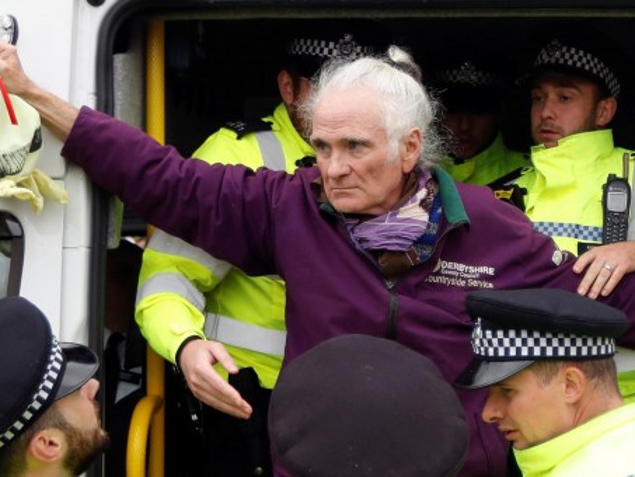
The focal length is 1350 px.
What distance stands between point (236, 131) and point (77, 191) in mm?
651

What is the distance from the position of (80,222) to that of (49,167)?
5.5 inches

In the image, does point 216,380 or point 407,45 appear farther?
point 407,45

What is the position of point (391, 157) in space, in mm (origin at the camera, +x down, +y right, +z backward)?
(-178, 164, -2962)

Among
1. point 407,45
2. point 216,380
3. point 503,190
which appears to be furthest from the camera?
point 407,45

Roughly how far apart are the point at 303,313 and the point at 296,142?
706mm

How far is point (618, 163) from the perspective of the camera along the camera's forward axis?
11.4 feet

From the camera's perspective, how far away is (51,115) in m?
2.81

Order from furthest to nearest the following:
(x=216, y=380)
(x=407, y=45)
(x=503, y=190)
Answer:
(x=407, y=45), (x=503, y=190), (x=216, y=380)

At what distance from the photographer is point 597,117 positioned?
3.67m

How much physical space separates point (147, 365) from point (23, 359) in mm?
916

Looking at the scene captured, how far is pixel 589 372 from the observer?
2.23 metres

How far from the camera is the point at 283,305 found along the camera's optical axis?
326 cm

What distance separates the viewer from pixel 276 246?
2.98m

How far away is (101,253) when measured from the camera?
9.41 feet

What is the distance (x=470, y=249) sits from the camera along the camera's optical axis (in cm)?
295

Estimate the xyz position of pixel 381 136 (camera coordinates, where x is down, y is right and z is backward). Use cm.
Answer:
(-22, 14, -295)

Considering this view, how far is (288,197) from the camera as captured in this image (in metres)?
2.99

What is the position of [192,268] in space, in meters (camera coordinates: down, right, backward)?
(0.07, -0.29, -3.15)

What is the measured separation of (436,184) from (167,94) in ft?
3.45

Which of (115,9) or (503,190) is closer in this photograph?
(115,9)

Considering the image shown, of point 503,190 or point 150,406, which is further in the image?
point 503,190

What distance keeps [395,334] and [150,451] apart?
0.70 metres
